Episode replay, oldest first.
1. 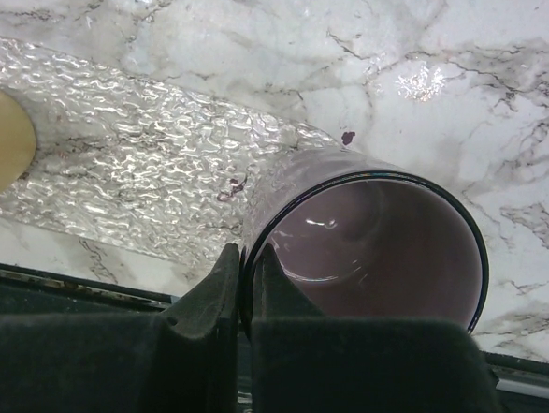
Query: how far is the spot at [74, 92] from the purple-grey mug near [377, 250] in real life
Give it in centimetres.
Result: 20.7 cm
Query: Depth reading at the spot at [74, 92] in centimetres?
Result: 22.4 cm
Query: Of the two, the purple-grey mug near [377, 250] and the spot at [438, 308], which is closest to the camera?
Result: the spot at [438, 308]
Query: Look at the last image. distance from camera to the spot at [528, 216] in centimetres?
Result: 25.8 cm
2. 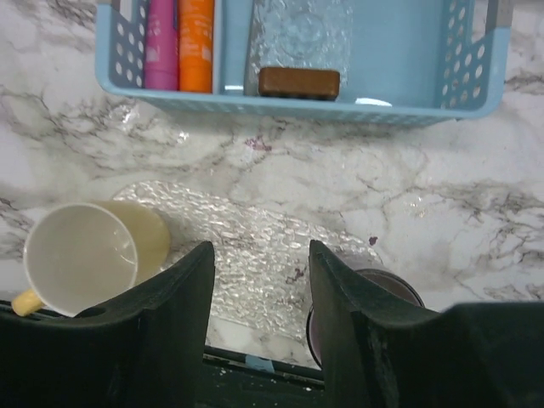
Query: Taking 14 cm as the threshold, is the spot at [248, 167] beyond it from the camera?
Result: yep
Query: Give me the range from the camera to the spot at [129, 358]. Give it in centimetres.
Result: 6.2 cm
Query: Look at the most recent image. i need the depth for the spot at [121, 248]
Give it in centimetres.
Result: 33.5 cm
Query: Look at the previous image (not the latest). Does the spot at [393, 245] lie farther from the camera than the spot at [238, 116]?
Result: nope
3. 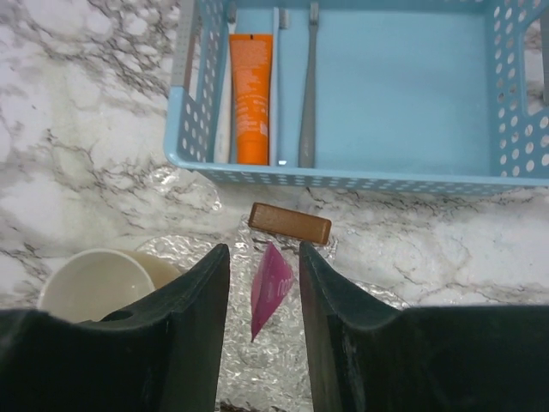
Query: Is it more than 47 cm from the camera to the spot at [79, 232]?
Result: nope
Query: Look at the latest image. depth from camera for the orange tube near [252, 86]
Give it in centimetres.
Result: 31.8 cm
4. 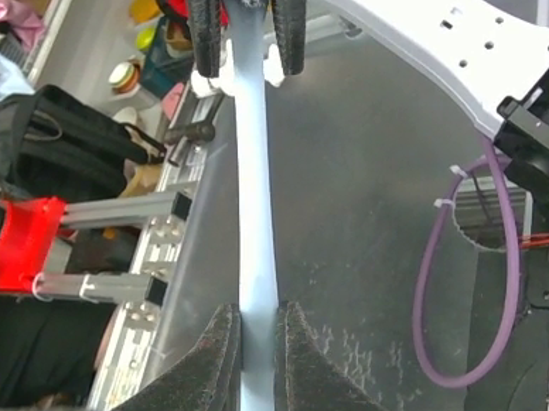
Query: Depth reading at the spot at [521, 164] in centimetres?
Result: 35.0 cm
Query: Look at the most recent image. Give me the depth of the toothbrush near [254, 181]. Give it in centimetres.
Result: 12.4 cm
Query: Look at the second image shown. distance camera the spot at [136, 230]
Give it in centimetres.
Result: 23.3 cm
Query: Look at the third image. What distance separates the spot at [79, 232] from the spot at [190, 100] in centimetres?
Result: 17.8 cm
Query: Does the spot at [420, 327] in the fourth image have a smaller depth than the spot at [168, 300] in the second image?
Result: nope
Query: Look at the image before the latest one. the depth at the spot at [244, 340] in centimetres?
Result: 30.5 cm
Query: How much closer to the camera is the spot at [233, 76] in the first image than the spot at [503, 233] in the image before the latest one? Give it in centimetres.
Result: 8.5 cm
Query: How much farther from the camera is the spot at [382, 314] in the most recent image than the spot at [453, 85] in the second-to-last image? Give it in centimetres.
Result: 16.2 cm
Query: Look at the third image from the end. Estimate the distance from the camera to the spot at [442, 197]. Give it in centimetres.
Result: 32.3 cm
